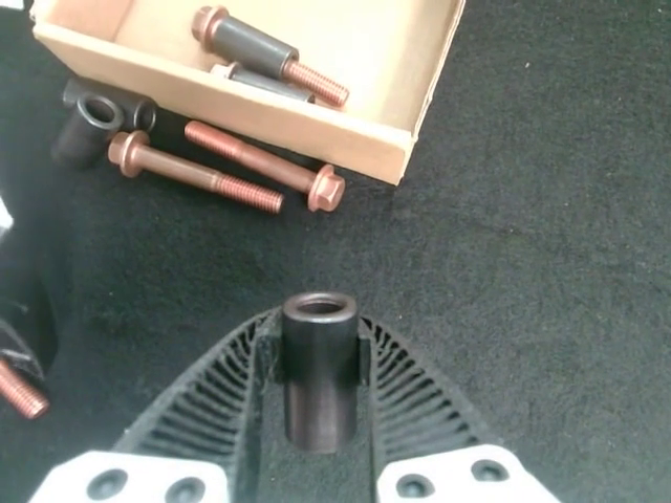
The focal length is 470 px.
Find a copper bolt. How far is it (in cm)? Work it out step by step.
Location: (129, 151)
Edge pixels: (111, 143), (246, 204)
Size in pixels = √((246 − 111)² + (204 − 143)²) = 148 px
Physical size ≈ 5.9 cm
Distance from the camera = focal length × physical size / size in pixels = 470 × 5.9 / 148 = 18.7 cm
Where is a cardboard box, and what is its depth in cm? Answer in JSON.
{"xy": [383, 47], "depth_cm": 22.2}
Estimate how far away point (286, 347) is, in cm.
12.0
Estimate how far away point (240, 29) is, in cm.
20.2
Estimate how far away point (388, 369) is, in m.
0.107
